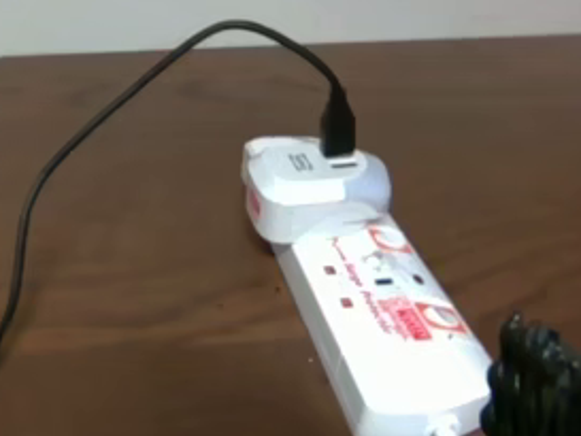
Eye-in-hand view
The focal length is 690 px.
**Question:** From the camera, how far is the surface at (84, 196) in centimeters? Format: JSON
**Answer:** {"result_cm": 41.1}

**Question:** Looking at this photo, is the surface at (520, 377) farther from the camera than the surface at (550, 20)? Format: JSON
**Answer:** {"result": false}

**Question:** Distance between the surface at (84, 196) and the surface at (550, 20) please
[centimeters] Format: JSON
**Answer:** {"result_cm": 48.6}

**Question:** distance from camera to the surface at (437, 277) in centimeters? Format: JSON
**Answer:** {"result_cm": 39.4}

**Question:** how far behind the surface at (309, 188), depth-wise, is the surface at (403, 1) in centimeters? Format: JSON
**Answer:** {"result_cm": 29.1}

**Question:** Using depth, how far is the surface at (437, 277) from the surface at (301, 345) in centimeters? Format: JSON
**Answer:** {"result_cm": 9.4}

